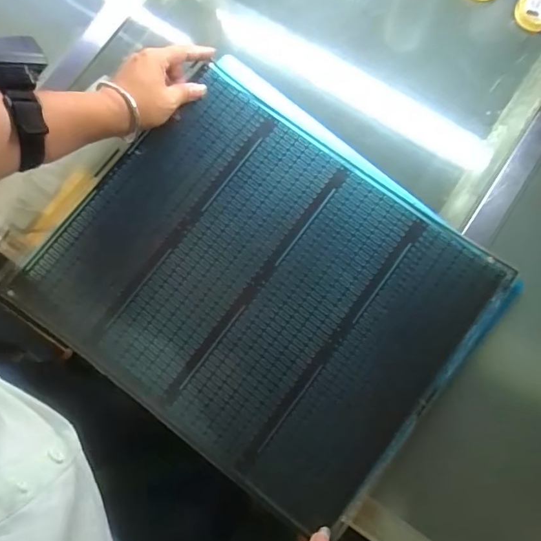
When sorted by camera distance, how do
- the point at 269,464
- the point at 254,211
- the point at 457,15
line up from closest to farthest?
the point at 269,464 < the point at 254,211 < the point at 457,15

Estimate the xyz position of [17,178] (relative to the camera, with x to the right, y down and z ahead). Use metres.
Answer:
(-0.294, -0.107, 0.543)

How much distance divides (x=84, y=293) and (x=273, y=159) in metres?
0.257

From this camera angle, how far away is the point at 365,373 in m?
0.490

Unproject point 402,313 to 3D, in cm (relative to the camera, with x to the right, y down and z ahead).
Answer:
(14.1, 4.6, 50.1)

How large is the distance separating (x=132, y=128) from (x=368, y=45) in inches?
11.98

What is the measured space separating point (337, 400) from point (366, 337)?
0.238ft

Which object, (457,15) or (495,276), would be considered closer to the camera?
(495,276)

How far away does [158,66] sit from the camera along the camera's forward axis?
48.0 cm

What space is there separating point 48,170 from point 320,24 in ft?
1.226

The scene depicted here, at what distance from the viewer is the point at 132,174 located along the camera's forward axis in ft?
1.716

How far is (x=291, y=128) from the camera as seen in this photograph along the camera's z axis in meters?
0.547

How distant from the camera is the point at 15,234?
0.536m

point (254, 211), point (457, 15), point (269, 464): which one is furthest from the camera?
point (457, 15)

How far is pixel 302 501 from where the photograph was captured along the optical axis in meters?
0.469

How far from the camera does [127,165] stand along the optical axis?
1.715 feet

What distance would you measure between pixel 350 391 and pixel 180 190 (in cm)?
28.6

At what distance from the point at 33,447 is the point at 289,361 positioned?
251 millimetres

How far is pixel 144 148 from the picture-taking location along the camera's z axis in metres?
0.530

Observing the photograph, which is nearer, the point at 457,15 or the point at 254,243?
the point at 254,243

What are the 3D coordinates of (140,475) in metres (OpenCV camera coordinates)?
(-0.234, 0.369, 0.839)

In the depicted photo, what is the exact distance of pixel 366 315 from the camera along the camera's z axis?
19.72 inches
